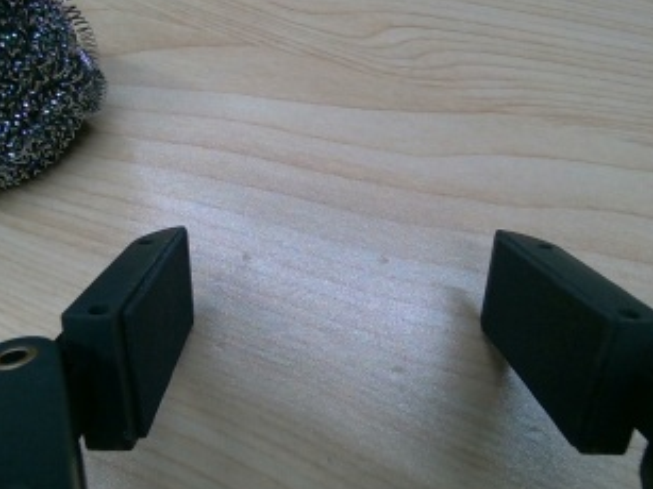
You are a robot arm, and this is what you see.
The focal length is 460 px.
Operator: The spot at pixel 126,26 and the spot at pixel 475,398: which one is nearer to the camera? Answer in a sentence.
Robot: The spot at pixel 475,398 is closer to the camera.
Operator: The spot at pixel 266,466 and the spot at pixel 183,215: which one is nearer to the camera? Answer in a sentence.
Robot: The spot at pixel 266,466 is closer to the camera.
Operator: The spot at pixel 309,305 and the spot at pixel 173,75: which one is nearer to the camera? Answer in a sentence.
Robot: The spot at pixel 309,305 is closer to the camera.
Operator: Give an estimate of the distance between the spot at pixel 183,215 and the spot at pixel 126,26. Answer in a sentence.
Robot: It comes to 7.8 centimeters.
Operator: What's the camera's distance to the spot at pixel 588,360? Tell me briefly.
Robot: Maybe 6.9 centimeters.
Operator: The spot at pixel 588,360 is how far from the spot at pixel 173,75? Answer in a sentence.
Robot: I get 13.4 centimeters.
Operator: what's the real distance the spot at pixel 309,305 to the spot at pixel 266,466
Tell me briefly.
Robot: Approximately 3.7 centimeters.
